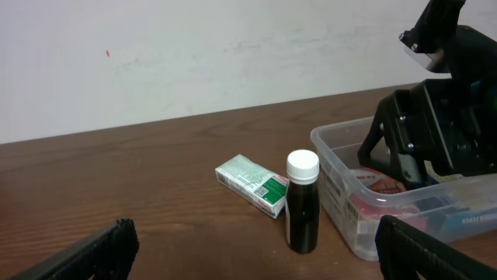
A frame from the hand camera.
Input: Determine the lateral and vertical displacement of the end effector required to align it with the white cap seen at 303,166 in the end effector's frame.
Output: right 4.7 cm, down 4.7 cm
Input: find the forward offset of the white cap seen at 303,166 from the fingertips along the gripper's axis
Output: ~12.1 cm
